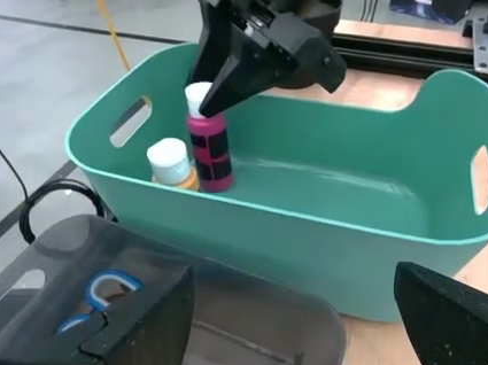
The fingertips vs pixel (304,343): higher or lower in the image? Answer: Higher.
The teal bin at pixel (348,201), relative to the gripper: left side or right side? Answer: Right.
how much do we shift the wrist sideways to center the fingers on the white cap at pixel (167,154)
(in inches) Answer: Left 2.9 inches.
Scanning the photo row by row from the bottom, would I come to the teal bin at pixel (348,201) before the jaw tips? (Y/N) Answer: N.
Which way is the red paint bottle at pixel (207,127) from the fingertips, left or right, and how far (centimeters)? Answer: Left 5.4 centimeters.
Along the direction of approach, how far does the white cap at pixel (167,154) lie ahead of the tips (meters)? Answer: 0.158 meters.
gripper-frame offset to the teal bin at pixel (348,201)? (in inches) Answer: Right 3.0 inches, down 2.3 inches and forward 9.5 inches.
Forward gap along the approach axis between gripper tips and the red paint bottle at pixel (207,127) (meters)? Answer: 0.225 meters.
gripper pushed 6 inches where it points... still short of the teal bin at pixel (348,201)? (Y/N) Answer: Y.
